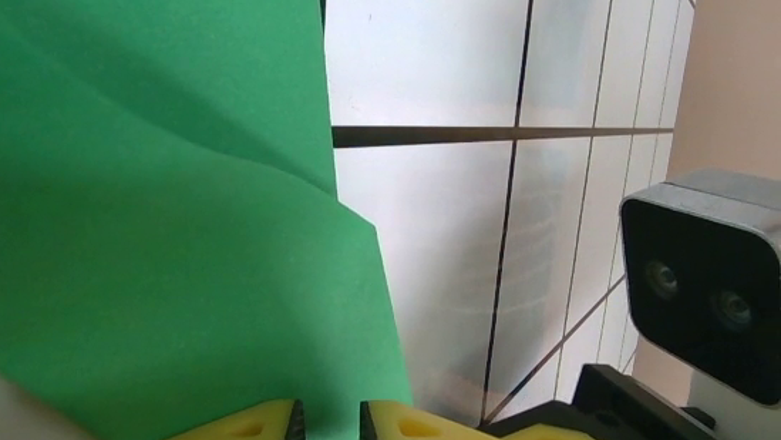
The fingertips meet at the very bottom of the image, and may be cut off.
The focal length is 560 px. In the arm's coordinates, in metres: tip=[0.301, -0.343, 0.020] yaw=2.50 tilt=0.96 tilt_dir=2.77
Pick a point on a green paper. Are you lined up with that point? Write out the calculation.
Green paper: at (162, 284)
Spot straight below the gripper: (319, 419)
Error right in the image ~ -0.026 m
Error up in the image ~ 0.031 m
Image right, in the arm's axes = (cos(yaw), sin(yaw)) = (cos(2.50), sin(2.50)) = (-0.801, 0.598)
Image up, in the arm's axes = (-sin(yaw), cos(yaw)) = (-0.598, -0.801)
Move = error right * image right + error up * image up = -0.026 * (-0.801, 0.598) + 0.031 * (-0.598, -0.801) = (0.002, -0.040) m
Target = tip + move = (0.301, -0.343) + (0.002, -0.040) = (0.303, -0.383) m
Length of the move = sqrt(0.002**2 + (-0.040)**2) = 0.040 m
Lined up (within 0.02 m)? 0.040 >= 0.02, so no
